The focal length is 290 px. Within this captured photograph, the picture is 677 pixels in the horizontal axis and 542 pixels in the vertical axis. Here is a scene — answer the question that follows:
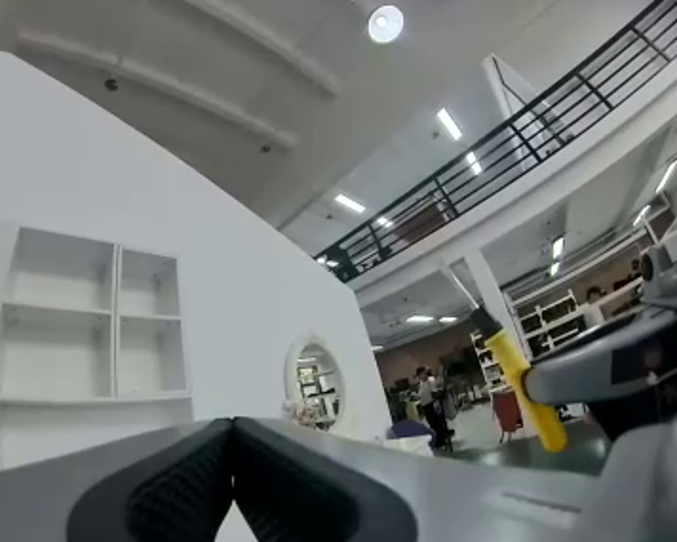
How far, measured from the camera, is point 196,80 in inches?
159.35

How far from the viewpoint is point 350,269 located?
581.6cm

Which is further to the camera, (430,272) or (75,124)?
(430,272)

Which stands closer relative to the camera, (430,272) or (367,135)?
(430,272)

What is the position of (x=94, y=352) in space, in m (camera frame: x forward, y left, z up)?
(0.837, 0.948, -0.339)

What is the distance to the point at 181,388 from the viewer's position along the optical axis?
925 millimetres

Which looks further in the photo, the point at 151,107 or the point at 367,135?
the point at 367,135

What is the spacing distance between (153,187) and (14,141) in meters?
0.875

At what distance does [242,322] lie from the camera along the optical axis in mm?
1589

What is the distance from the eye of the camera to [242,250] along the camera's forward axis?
1.895 meters

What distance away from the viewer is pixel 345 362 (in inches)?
87.73

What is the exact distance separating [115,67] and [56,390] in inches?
198.12

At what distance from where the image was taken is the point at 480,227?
14.172 feet

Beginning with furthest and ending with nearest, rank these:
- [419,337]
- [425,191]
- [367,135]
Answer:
1. [419,337]
2. [367,135]
3. [425,191]

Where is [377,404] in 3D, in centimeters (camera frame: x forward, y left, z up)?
(236.1, -36.9, -109.5)

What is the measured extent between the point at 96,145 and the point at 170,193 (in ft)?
1.889

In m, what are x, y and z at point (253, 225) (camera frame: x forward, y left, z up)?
(2.146, 0.637, 0.362)

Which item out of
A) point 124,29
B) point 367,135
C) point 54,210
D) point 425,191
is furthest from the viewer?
point 367,135

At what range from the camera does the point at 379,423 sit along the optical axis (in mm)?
2245

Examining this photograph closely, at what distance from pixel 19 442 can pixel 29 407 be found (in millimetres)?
132

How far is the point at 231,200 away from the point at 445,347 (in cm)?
742.2

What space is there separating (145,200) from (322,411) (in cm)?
171.2

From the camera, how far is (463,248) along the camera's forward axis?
4388 mm
